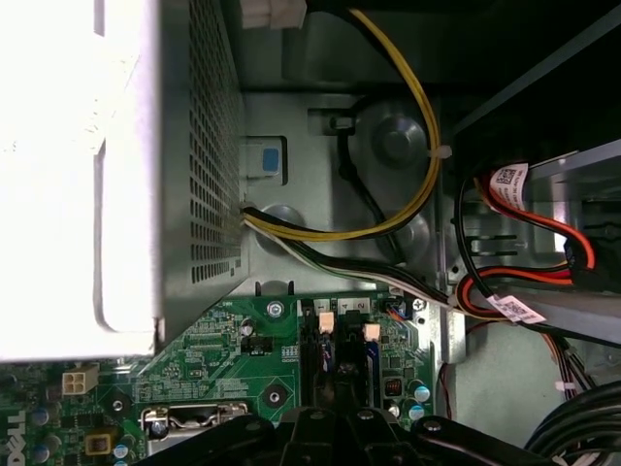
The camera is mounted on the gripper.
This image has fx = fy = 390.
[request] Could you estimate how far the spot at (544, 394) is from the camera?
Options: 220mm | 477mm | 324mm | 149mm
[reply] 220mm
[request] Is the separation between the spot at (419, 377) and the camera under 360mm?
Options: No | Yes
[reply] Yes
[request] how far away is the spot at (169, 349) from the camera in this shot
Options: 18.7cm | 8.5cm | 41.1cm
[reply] 18.7cm
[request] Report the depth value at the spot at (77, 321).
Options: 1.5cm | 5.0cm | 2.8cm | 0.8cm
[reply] 5.0cm
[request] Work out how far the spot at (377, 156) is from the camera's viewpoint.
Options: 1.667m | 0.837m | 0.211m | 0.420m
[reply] 0.211m
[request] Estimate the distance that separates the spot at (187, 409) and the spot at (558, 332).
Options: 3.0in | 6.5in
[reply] 6.5in
